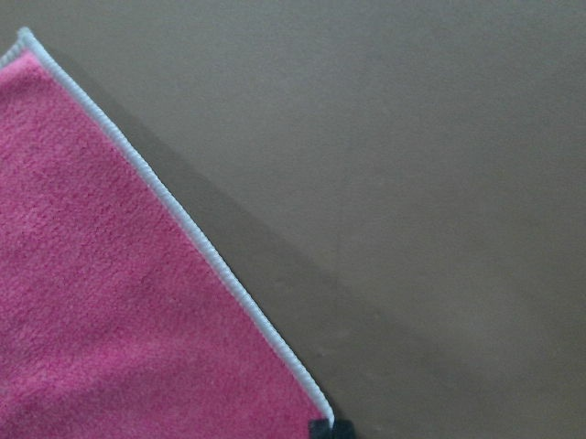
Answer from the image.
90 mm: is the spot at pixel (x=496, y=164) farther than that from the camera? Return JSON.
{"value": true}

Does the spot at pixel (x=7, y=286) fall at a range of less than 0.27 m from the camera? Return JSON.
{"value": true}

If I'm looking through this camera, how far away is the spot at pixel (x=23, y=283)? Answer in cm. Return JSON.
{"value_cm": 19.9}

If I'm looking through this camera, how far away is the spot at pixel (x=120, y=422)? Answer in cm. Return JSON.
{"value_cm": 19.0}

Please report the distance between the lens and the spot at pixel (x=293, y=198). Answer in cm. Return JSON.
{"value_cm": 19.0}

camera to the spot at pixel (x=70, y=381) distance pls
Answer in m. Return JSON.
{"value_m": 0.191}

